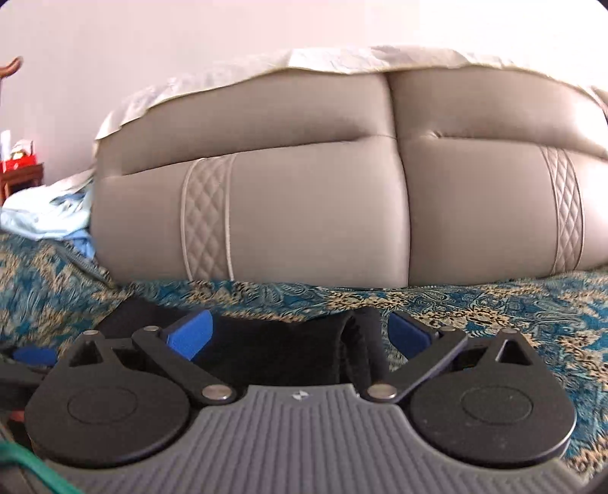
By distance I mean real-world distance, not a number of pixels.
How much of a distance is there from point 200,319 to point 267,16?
645 mm

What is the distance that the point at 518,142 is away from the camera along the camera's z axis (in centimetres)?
39.9

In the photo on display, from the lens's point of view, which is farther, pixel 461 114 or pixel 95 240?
pixel 95 240

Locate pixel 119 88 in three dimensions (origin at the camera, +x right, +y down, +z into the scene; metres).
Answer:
(-0.532, -0.442, 0.619)

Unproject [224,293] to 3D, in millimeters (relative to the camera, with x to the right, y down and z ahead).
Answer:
(-122, 85, 433)

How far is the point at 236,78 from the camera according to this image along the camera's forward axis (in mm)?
468

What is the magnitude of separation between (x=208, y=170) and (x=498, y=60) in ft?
2.05

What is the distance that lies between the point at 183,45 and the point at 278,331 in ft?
2.28

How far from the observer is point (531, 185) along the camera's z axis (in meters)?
0.37

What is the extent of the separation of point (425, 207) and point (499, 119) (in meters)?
0.24

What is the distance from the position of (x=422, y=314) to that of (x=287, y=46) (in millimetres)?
552

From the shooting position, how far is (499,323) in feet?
0.81

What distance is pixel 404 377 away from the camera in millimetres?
62

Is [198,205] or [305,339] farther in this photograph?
[198,205]

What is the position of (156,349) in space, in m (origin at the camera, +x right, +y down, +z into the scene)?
(-0.044, 0.033, 0.073)

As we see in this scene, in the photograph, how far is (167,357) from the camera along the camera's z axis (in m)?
0.07

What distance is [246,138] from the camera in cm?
48.2

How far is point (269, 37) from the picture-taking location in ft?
1.63

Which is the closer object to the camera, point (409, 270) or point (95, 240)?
point (409, 270)

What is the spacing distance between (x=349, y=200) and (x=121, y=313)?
14.16 inches

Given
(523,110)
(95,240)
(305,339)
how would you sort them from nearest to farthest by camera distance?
1. (305,339)
2. (523,110)
3. (95,240)

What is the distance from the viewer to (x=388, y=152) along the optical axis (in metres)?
0.45

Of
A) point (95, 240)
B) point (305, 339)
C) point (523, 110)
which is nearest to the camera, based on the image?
point (305, 339)
